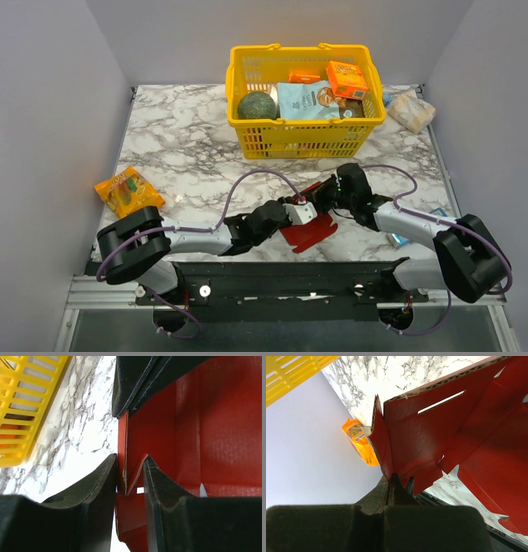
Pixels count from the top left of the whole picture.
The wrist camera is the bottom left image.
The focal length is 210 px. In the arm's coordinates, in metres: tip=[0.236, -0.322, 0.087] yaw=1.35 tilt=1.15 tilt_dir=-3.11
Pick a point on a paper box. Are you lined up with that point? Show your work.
Paper box: pixel (247, 418)
Where the gripper would land if lowered vertically: (130, 458)
Gap right in the image ≈ 0.073 m
Gap up in the image ≈ 0.034 m
Image right, in the arm's axes = (cos(yaw), sin(yaw)) = (cos(1.35), sin(1.35)) = (0.219, 0.976)
Image up, in the arm's axes = (-sin(yaw), cos(yaw)) = (-0.976, 0.219)
Move = gap right × image right + gap up × image up = 0.073 × (0.219, 0.976) + 0.034 × (-0.976, 0.219) = (-0.017, 0.079) m
Target = tip + move = (0.236, -0.322) + (-0.017, 0.079) = (0.219, -0.243) m
Length of the move = √((-0.017)² + 0.079²) = 0.081 m
Lined up (within 0.02 m)? 0.081 ≥ 0.02, so no
